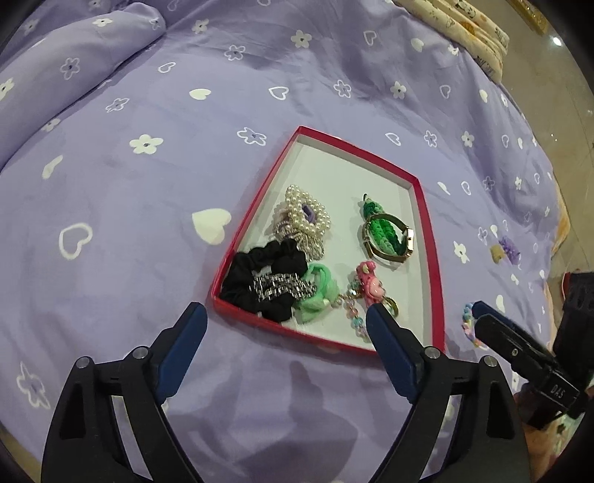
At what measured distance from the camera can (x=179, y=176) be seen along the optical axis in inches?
8.56

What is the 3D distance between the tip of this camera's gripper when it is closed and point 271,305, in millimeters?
37

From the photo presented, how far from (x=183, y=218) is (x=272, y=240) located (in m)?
0.086

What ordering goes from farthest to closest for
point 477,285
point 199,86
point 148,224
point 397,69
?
point 397,69
point 199,86
point 477,285
point 148,224

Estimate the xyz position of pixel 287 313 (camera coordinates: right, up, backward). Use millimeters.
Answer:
(1, -52, -168)

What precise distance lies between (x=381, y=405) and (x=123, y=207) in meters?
0.288

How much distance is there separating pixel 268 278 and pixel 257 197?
0.260 ft

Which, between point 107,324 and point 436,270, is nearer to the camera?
point 107,324

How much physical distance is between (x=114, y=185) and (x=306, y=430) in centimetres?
28.0

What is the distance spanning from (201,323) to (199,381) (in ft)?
0.194

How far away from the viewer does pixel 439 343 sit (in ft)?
0.560

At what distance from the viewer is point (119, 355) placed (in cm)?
10.6

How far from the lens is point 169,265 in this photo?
6.57 inches

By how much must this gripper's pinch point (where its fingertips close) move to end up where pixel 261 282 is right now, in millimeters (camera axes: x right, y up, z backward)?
(-19, 5, -46)

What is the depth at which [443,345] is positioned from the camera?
0.539 ft

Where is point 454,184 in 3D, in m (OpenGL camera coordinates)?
(0.381, 0.137, -0.406)

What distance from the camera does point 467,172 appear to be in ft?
1.458

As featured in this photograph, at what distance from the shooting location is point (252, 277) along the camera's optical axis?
174mm

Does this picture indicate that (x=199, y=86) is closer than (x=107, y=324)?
No

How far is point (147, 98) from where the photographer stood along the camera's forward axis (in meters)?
0.269

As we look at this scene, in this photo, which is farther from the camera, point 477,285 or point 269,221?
point 477,285

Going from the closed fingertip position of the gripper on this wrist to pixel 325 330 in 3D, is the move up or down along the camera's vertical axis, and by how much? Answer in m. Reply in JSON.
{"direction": "down", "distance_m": 0.036}

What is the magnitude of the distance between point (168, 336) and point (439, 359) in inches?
4.18

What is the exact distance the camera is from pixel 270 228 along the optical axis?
223 mm

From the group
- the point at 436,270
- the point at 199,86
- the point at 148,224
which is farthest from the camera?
the point at 199,86

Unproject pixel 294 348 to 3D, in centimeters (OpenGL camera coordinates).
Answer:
(0.6, -8.0, -16.5)

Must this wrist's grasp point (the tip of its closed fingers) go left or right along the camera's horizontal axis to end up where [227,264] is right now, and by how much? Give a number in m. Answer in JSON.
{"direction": "left", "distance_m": 0.045}
